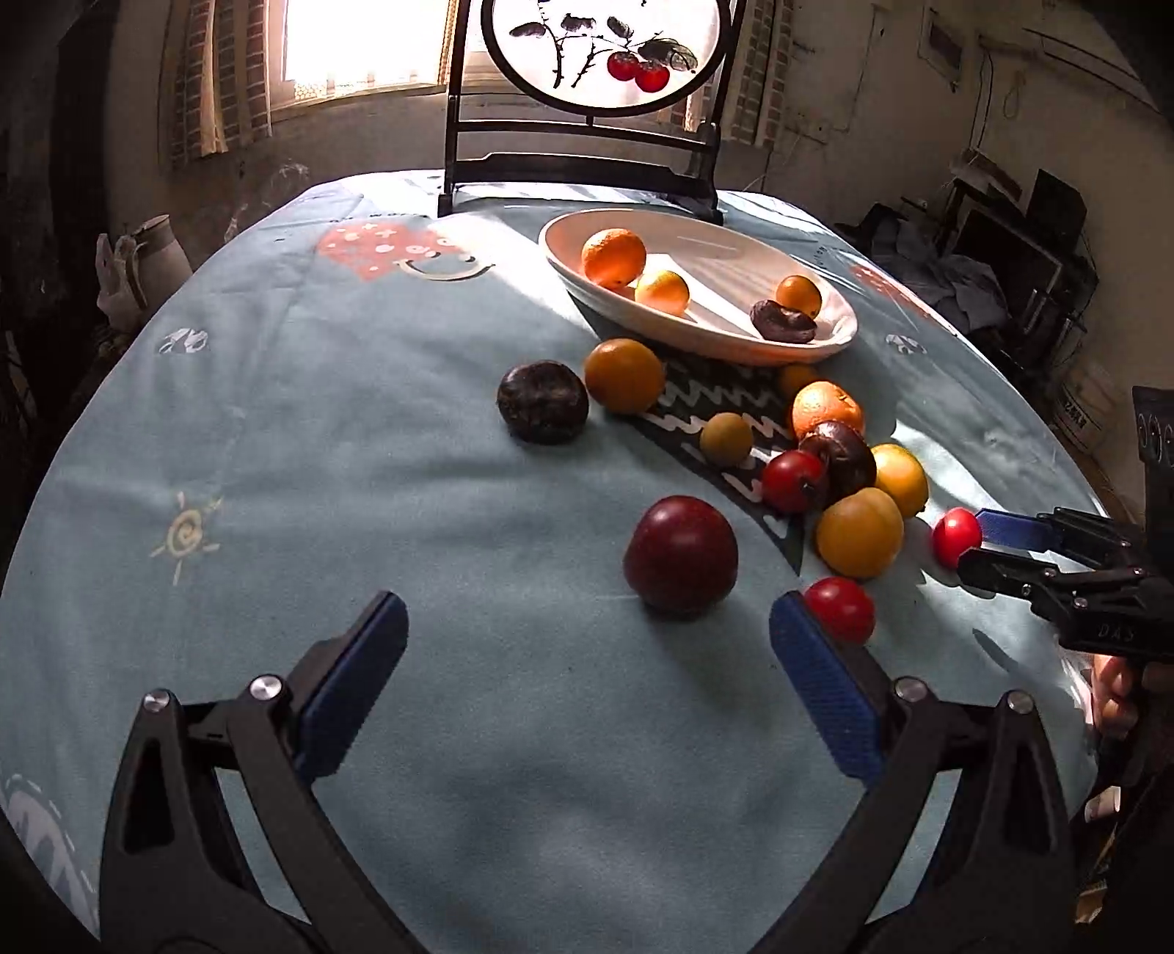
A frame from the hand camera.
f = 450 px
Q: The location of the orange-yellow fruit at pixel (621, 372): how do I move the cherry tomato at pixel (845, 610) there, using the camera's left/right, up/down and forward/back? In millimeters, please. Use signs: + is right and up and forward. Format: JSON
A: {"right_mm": -75, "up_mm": 95, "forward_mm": 74}
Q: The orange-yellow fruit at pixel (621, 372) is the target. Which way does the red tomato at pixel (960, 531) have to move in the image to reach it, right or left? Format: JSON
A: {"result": "left"}
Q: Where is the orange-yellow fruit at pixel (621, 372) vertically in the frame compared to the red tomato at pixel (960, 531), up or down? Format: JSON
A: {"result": "up"}
